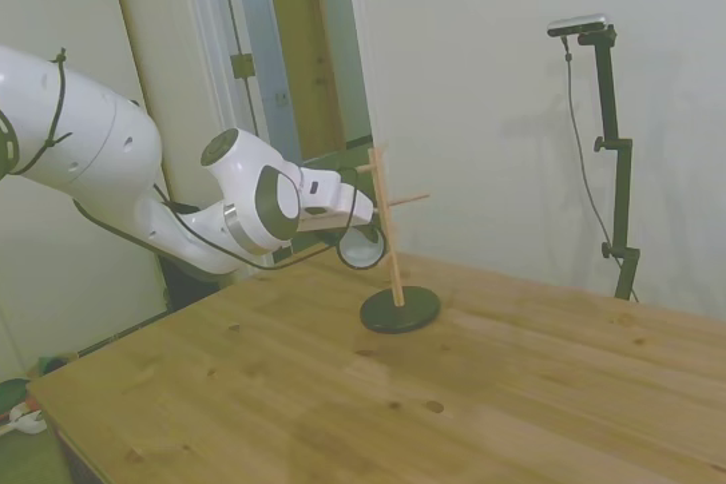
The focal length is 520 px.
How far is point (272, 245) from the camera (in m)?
0.694
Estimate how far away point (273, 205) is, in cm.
68.6
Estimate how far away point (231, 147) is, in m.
0.701
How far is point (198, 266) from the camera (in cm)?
71.3
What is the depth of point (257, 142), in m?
0.735
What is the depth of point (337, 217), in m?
0.851
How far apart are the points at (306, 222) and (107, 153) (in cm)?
41.7
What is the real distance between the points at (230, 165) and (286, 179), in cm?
7.9
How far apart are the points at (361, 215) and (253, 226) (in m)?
0.199
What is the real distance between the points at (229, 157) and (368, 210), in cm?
24.1
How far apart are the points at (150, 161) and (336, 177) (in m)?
0.311
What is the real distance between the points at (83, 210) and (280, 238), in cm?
22.6
